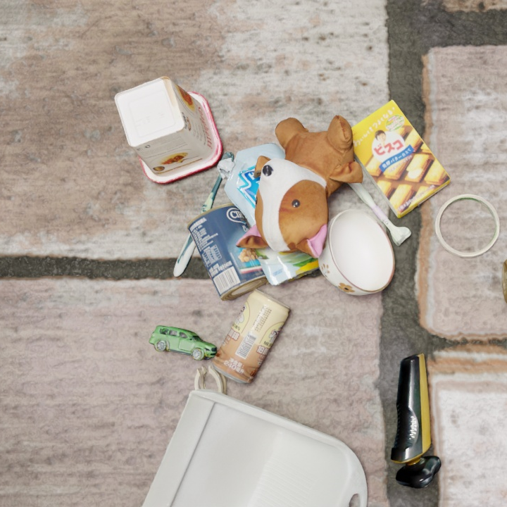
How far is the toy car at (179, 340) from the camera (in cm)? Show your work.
Edge pixels: (150, 335), (216, 350)
Real size ~ 9.1 cm
Size in pixels = sqrt((216 - 150)**2 + (350 - 335)**2) = 68 px
Focal length ~ 650 px
Distance from the camera = focal length * real size / size in pixels = 650 * 9.1 / 68 = 87.0 cm
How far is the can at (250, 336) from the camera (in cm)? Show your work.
Edge pixels: (273, 298), (228, 377)
Real size ~ 12.0 cm
Size in pixels = sqrt((273 - 228)**2 + (377 - 298)**2) = 91 px
Distance from the camera = focal length * real size / size in pixels = 650 * 12.0 / 91 = 85.7 cm
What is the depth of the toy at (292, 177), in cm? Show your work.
Edge pixels: (294, 118), (294, 251)
Real size ~ 16.7 cm
Size in pixels = 251 - 118 = 133 px
Distance from the camera = focal length * real size / size in pixels = 650 * 16.7 / 133 = 81.6 cm
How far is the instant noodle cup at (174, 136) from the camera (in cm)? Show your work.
Edge pixels: (151, 80), (187, 176)
Real size ~ 13.6 cm
Size in pixels = sqrt((187 - 151)**2 + (176 - 80)**2) = 103 px
Distance from the camera = focal length * real size / size in pixels = 650 * 13.6 / 103 = 85.8 cm
